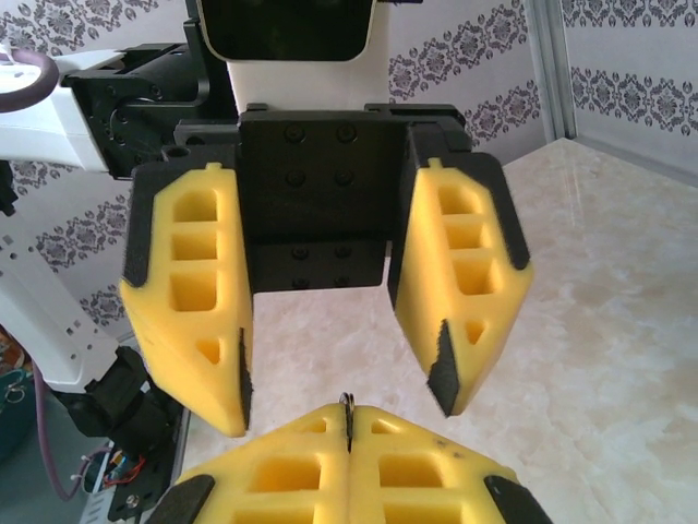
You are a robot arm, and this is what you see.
Query: By how much does the camera's distance to point (516, 121) exceed its distance to point (158, 114)? Measure in cm.
Result: Roughly 57.1 cm.
Query: Checking: how far is point (388, 225) from my camera right now? Measure in cm.
Result: Roughly 15.9 cm.
Query: I'd like the distance from the camera to point (133, 442). Measure in cm.
Result: Roughly 50.7 cm.
Query: Does point (328, 107) lie beyond 31 cm of the camera?
Result: No.
Query: Please tell me the depth of point (396, 219) as seen from the camera. Measure in cm.
Result: Roughly 15.2 cm.
Query: What's the straight distance from point (133, 442) over to point (388, 225)? Measure in cm.
Result: Roughly 49.5 cm.
Query: Is the separation between point (39, 274) and the camera under 65 cm?
Result: Yes.
Query: How far is point (328, 107) located from point (158, 114)? Measure in cm.
Result: Roughly 10.7 cm.
